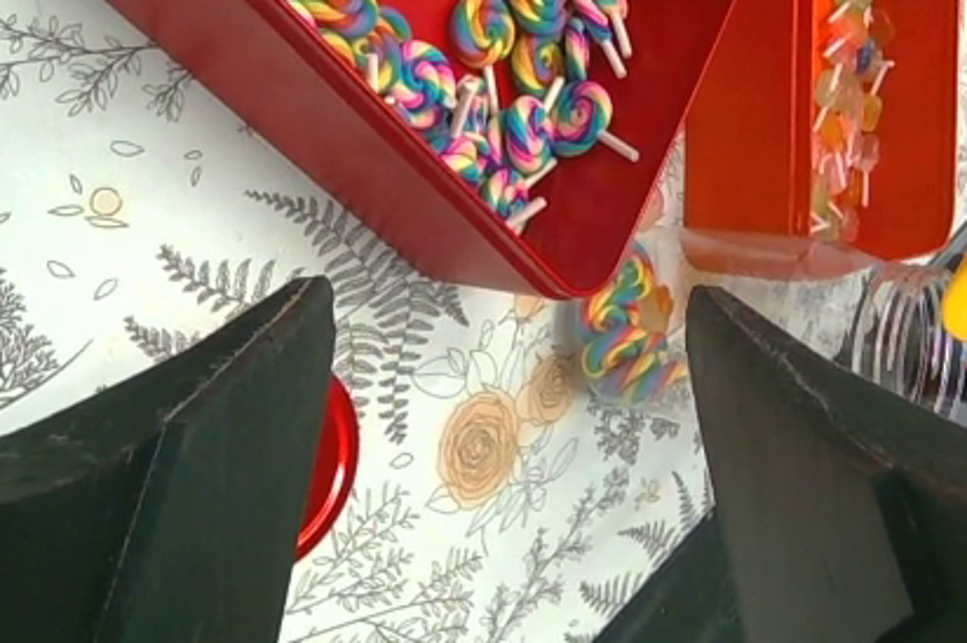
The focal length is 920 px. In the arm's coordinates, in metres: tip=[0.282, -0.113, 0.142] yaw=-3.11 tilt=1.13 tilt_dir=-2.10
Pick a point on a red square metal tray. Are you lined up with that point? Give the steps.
Red square metal tray: at (217, 15)
Spot straight below the gripper: (144, 259)
Error right in the image ≈ -0.002 m
Error up in the image ≈ 0.057 m
Image right, in the arm's axes = (cos(yaw), sin(yaw)) = (cos(-3.11), sin(-3.11)) = (-1.000, -0.032)
Image up, in the arm's axes = (-sin(yaw), cos(yaw)) = (0.032, -1.000)
Move = error right · image right + error up · image up = -0.002 · (-1.000, -0.032) + 0.057 · (0.032, -1.000) = (0.004, -0.057) m
Goal = tip + move = (0.282, -0.113) + (0.004, -0.057) = (0.286, -0.170) m
Distance to move = √(0.004² + (-0.057)²) = 0.057 m
Lined up (within 0.02 m)? 0.057 ≥ 0.02, so no
